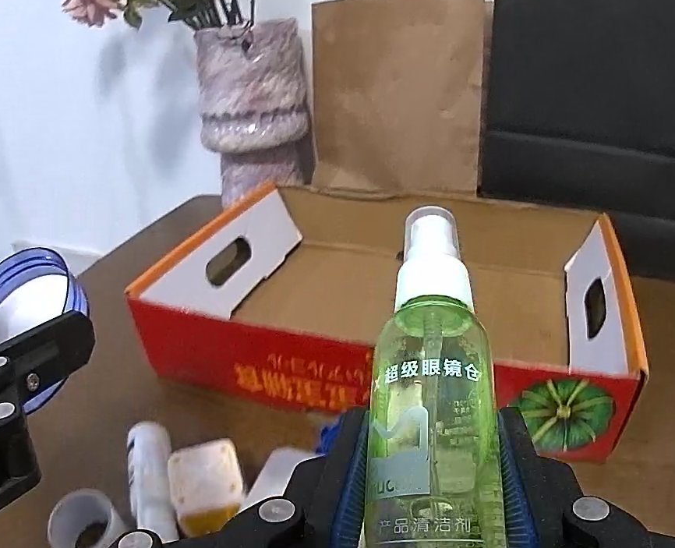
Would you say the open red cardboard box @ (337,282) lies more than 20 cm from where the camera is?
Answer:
yes
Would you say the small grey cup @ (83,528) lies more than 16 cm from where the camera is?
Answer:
yes
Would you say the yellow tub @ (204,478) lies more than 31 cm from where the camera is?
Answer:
no
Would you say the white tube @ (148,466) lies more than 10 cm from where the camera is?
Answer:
yes
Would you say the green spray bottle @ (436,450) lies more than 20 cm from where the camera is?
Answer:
no
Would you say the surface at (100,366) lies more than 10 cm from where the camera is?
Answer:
yes
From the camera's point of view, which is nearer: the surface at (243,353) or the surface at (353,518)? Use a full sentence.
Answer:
Of the surface at (243,353) and the surface at (353,518), the shallower in depth is the surface at (353,518).
